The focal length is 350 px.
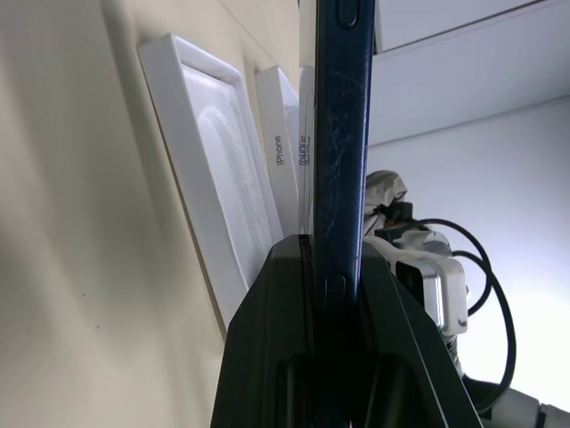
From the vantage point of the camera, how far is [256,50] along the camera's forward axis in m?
0.38

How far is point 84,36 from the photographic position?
146 mm

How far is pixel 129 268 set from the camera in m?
0.14

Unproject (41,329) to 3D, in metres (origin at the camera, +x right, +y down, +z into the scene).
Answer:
(-0.075, 0.036, 0.107)

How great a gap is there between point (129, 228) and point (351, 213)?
0.378ft

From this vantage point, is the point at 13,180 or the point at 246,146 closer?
the point at 13,180

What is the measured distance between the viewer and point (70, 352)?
11.4cm

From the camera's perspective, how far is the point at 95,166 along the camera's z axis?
13.8cm

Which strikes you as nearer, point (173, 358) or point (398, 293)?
point (398, 293)

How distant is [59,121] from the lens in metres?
0.13

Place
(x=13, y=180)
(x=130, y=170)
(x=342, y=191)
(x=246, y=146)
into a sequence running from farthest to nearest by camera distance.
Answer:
(x=246, y=146)
(x=130, y=170)
(x=13, y=180)
(x=342, y=191)

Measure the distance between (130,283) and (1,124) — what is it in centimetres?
7.1

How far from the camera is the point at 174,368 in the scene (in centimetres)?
15.8

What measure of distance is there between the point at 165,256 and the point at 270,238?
0.14m

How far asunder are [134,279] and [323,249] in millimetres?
109

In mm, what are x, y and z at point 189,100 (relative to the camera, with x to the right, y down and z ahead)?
(-51, -60, 185)

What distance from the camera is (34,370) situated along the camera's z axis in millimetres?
103

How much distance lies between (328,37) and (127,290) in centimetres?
12.4

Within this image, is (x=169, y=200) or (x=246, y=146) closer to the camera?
(x=169, y=200)

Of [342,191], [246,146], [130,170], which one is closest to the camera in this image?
[342,191]

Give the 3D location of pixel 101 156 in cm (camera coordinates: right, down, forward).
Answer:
(-7.5, -2.4, 14.2)

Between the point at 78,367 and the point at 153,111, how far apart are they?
0.406ft

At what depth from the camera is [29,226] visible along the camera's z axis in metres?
0.11
